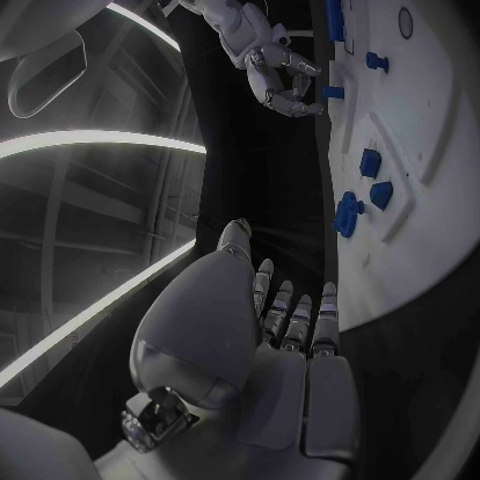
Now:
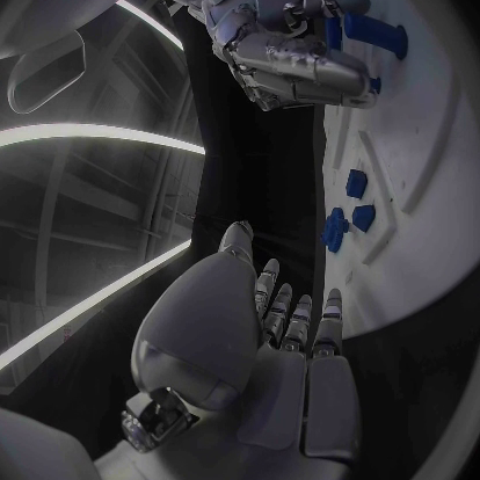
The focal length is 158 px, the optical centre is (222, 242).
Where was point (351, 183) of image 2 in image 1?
[366, 162]
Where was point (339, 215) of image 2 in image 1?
[351, 198]
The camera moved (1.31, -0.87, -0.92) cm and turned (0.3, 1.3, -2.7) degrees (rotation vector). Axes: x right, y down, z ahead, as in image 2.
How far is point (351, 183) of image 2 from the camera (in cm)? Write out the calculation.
In image 1: (366, 162)
Lens distortion: too large to triangulate
Estimated depth ≈ 12.3 cm
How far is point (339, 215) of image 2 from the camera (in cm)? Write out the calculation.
In image 1: (351, 198)
Lens distortion: too large to triangulate
Estimated depth ≈ 19.8 cm
